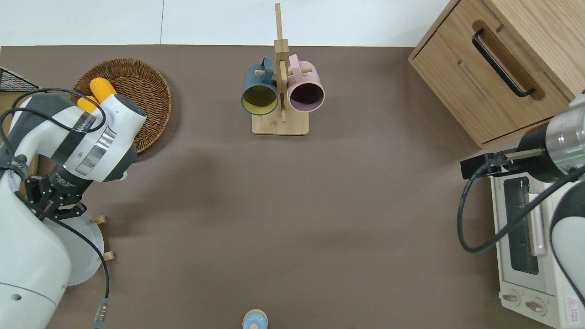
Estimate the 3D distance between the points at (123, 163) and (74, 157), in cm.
7.2
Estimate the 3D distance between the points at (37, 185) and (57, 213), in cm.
7.1
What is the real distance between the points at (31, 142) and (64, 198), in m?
0.248
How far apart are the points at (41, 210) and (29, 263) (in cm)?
37.5
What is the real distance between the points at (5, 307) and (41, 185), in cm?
38.6
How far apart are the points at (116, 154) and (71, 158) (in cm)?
6.6
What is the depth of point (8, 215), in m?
0.401
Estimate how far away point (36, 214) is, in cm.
68.1
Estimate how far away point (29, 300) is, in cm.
37.0
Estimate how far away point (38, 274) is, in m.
0.386
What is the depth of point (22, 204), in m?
0.424
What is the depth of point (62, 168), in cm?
63.1
